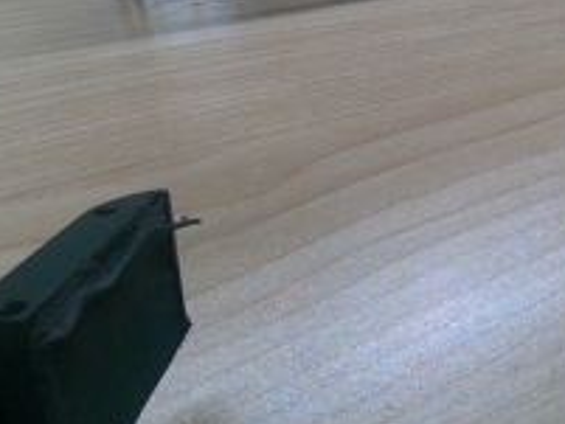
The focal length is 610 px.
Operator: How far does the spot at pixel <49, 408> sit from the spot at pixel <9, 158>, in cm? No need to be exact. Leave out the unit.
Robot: 11
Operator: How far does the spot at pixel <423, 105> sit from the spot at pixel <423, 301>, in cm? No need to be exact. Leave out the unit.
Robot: 7
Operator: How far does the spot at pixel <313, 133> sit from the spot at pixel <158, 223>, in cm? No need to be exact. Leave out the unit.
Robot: 9
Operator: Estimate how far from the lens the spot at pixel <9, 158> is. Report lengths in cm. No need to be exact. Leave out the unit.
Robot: 17
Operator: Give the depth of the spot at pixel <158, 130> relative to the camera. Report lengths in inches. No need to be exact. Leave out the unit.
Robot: 7
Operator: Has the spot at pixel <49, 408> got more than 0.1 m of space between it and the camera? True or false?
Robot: False.
